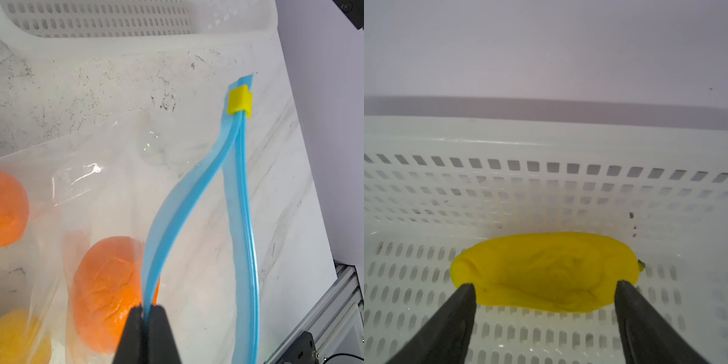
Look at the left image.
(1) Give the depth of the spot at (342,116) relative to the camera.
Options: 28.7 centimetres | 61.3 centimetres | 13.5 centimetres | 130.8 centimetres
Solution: 61.3 centimetres
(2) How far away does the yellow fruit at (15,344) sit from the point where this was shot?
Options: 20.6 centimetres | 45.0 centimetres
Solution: 20.6 centimetres
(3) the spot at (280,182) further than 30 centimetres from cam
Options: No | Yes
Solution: Yes
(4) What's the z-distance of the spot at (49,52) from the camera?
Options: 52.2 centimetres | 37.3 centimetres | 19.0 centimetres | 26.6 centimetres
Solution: 19.0 centimetres
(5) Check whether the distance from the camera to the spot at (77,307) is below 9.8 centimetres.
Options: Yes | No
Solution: No
